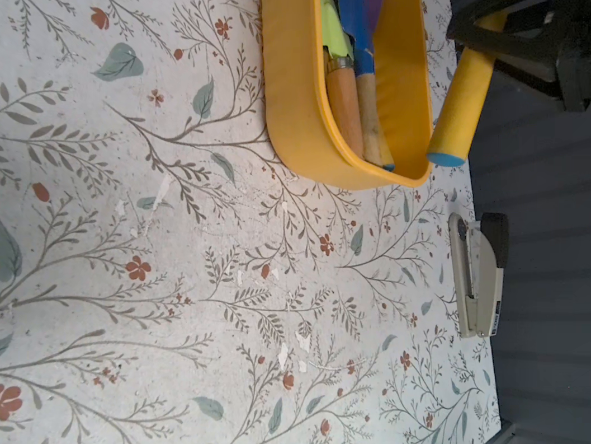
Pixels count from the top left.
Question: distance the grey stapler located at (484, 279) and the spot at pixel (236, 59)
Measure in inches. Digits only.
Answer: 15.6

Question: ok so the grey stapler located at (484, 279) and the spot at pixel (325, 277), which one is further away from the camera in this shot
Answer: grey stapler located at (484, 279)

Question: Distance of the spot at pixel (121, 152) from the lens? Measure in inches. Digits only.
Answer: 8.0

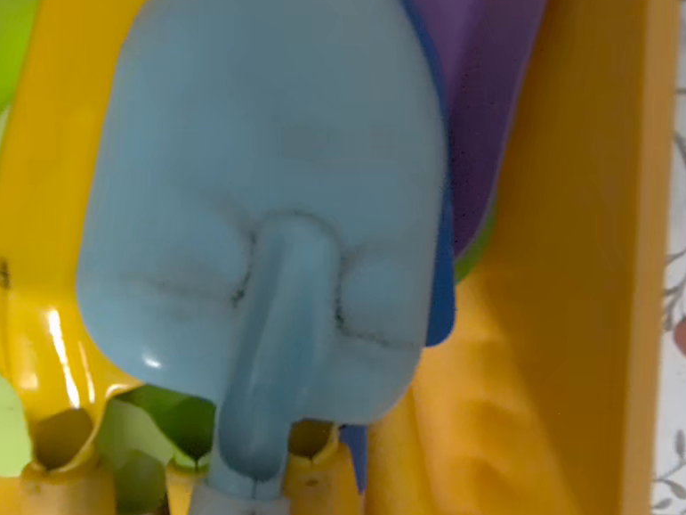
Question: distance the blue shovel located at (265, 149) and the spot at pixel (311, 289)
Measure in inches. Digits only.
Answer: 1.0

Question: ok so the blue shovel located at (265, 149) and the spot at pixel (430, 68), which one is further away from the camera in this shot
Answer: spot at pixel (430, 68)

Question: Distance of the spot at pixel (311, 289) from the lens? Measure in inches. Digits only.
Answer: 4.2

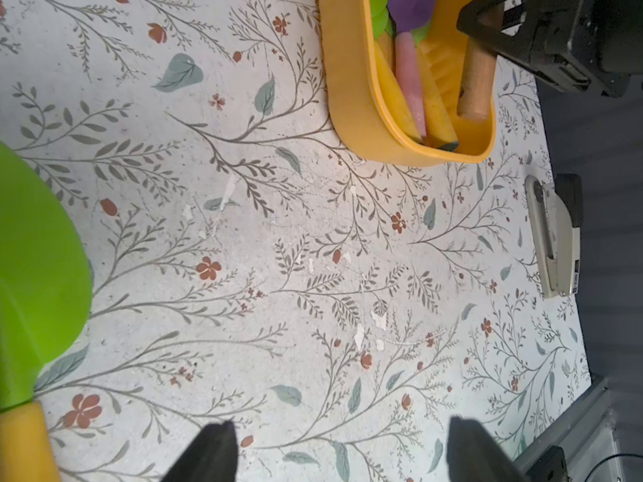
Question: distance the spot at pixel (32, 373) and the spot at pixel (374, 334)
Measure in inches. Digits only.
Answer: 8.6

Question: ok so the grey stapler located at (554, 238) and the spot at pixel (127, 31), which one is further away from the camera in this shot
Answer: grey stapler located at (554, 238)

Question: Distance of the spot at pixel (613, 436) from the lens? Measure in inches. Digits only.
Answer: 23.5

